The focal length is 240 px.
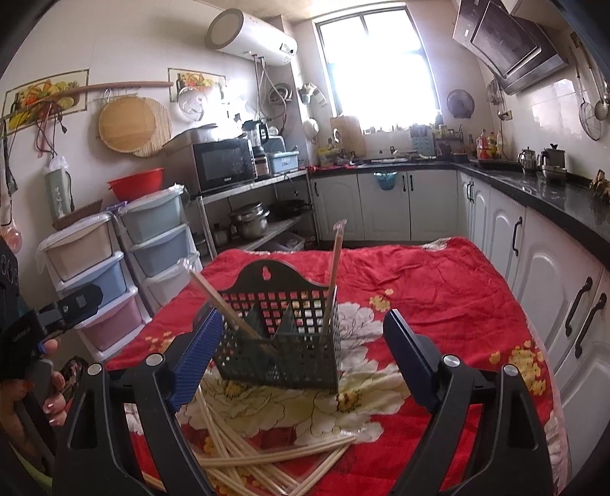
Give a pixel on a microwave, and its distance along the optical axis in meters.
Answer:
(225,163), 1.149 meters

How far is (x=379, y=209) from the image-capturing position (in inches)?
72.19

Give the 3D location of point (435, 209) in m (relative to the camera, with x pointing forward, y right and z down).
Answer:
(1.612, 1.049, -0.329)

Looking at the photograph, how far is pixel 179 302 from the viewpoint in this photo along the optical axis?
1.739ft

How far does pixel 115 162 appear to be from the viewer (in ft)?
2.878

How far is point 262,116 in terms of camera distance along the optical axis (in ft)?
6.318

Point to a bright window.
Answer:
[377, 61]

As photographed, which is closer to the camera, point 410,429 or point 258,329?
point 410,429

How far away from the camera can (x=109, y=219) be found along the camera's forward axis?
0.687 metres

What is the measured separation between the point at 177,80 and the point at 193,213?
1.003 meters

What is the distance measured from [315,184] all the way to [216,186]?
1.067 m

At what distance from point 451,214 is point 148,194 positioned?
1.984 meters

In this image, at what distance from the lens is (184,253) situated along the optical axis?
102.4 cm

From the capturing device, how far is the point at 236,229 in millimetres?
1488

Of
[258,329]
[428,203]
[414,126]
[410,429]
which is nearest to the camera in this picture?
[410,429]

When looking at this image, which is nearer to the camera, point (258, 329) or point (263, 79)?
point (258, 329)

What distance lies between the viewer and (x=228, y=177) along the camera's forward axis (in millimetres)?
1174

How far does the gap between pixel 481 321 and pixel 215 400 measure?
41.7 cm

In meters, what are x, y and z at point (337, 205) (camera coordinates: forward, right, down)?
(1.984, 0.304, -0.391)
